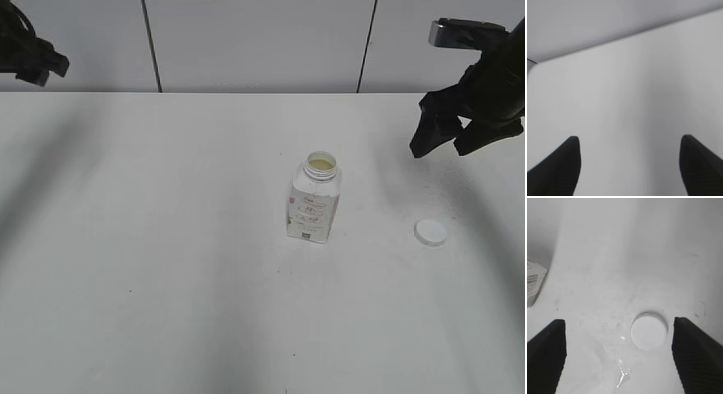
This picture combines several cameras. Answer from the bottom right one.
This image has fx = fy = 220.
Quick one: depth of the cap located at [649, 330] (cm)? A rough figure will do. It's roughly 24 cm from the lens.
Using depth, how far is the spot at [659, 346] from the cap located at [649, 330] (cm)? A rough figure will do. I get 2 cm.
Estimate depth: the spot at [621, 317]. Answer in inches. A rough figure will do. Roughly 10 in.
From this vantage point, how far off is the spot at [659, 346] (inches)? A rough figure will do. It's roughly 9 in from the lens.
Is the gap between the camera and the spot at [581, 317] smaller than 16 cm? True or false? false
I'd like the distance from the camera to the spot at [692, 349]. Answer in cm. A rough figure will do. I'd say 9 cm.
